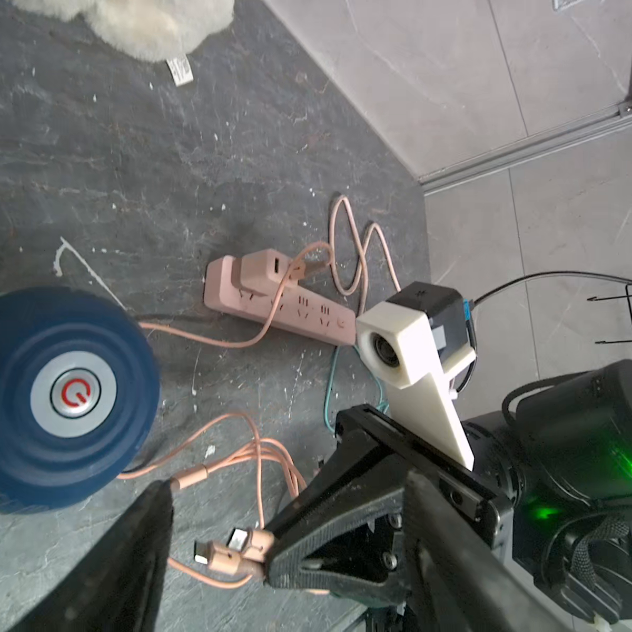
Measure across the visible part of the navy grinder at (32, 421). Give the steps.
True size ≈ 7.3 cm
Edge pixels: (9, 293), (49, 509)
Size in the image = sqrt((49 - 9)^2 + (509 - 293)^2) = 220 px
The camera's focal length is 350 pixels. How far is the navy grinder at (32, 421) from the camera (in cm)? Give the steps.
Distance from the camera = focal length * true size / size in the image = 350 * 7.3 / 220 = 11.6 cm
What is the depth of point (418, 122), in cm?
71.8
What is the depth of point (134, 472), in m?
0.26
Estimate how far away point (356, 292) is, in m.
0.54
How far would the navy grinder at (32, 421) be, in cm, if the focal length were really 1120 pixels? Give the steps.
Distance from the camera = focal length * true size / size in the image = 1120 * 7.3 / 220 = 37.2 cm
